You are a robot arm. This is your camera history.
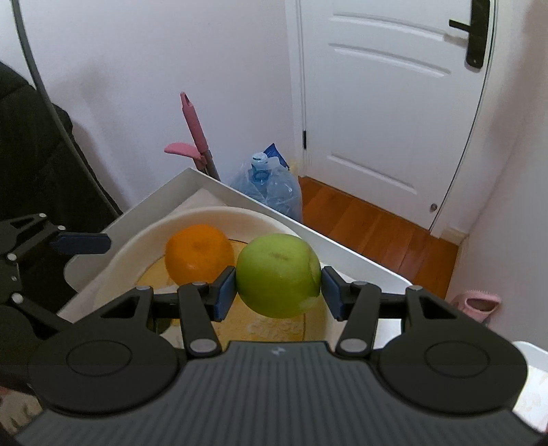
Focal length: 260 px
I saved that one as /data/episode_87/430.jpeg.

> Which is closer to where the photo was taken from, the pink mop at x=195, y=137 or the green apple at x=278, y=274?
the green apple
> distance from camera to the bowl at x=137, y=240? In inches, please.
8.6 inches
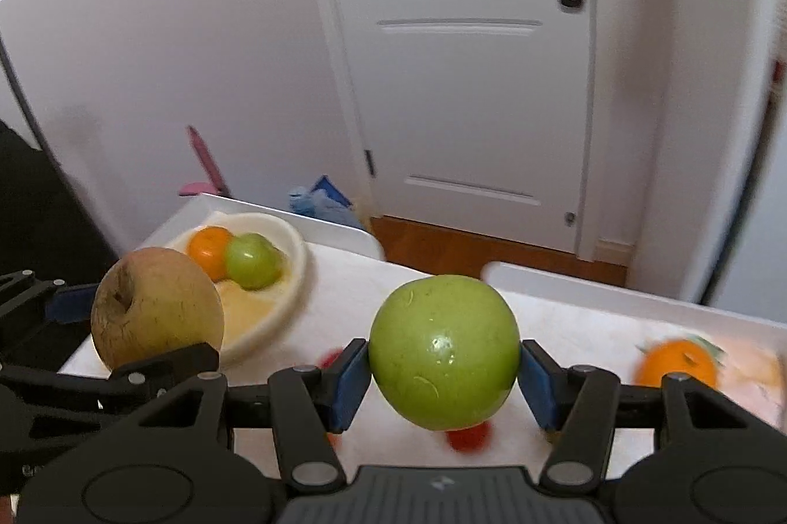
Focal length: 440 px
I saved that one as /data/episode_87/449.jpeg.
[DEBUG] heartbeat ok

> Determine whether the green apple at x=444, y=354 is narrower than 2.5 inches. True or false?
true
